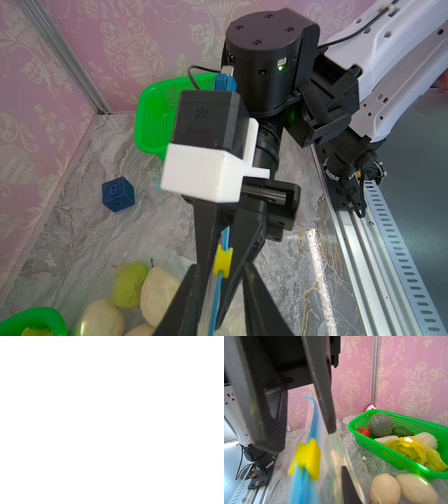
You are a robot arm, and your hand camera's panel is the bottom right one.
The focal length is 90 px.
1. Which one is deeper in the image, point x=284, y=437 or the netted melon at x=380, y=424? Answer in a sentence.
I'd go with the netted melon at x=380, y=424.
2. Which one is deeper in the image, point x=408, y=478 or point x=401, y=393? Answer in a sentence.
I'd go with point x=401, y=393.
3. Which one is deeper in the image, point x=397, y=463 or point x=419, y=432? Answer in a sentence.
I'd go with point x=419, y=432.
